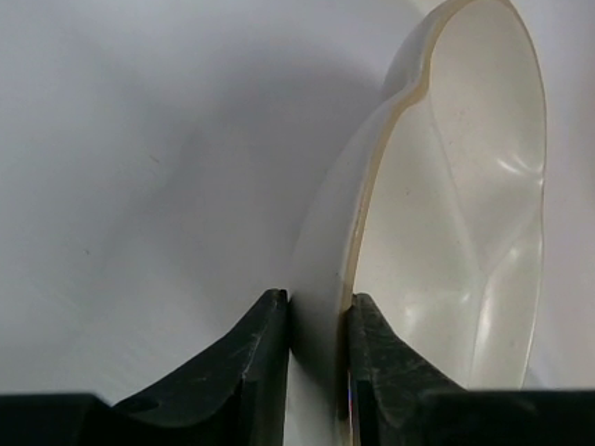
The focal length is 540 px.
distance camera the spot at (514, 262)
A rough figure will do. Answer in a sentence.
It's 24cm away.
What depth would a depth sensor at the camera report for the spot at (320, 135)? A rough figure will do. Answer in a sentence.
I'd say 25cm.
Camera-to-spot at (330, 86) range? A rough figure will do. Tell me briefly.
About 26cm.
Which of the spot at (282, 298) and the spot at (33, 215) is at the greater distance from the camera? Tell me briefly.
Probably the spot at (33, 215).
At what distance from the camera does the spot at (140, 123) appear? A rough figure will do. Tell me briefly.
21cm, roughly.
Looking at this photo, what's the depth of the spot at (204, 269)? A rough figure will do. Answer in a sentence.
It's roughly 22cm from the lens.
dist the spot at (140, 123) to the spot at (320, 135)? A rough figure will do. Tell me briefly.
Somewhere around 8cm.
